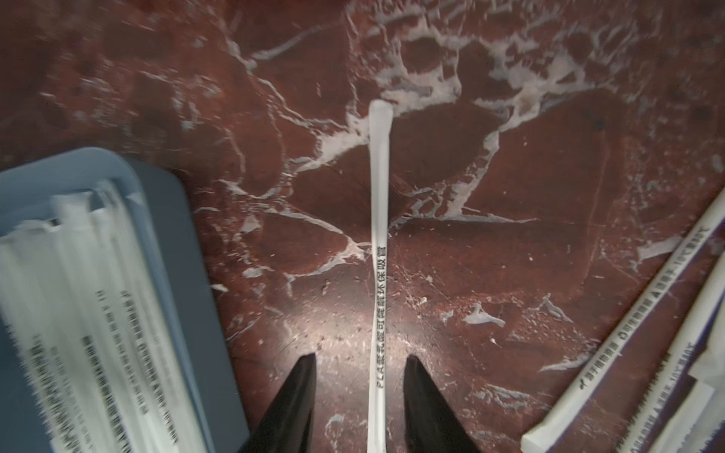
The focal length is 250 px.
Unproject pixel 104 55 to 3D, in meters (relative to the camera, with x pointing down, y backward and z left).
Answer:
(-0.107, -0.174, 0.174)

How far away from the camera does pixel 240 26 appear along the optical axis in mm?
165

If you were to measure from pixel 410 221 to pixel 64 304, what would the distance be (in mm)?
252

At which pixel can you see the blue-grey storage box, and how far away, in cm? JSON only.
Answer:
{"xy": [185, 251], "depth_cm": 16.7}

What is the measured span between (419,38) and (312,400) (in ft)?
0.611

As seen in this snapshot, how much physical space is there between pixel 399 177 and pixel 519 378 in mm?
148

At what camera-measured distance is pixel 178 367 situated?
184mm

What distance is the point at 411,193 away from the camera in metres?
0.165

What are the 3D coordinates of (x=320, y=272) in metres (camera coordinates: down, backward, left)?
(0.032, -0.175, 0.025)

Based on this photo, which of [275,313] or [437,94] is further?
[275,313]

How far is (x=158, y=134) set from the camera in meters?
0.176

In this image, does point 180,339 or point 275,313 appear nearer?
point 180,339

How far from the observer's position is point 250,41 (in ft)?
0.541

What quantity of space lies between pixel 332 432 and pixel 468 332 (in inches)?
4.72

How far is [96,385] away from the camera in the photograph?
18.7 centimetres

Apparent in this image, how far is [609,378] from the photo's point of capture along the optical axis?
16.4cm

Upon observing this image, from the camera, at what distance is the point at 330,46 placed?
0.529 ft
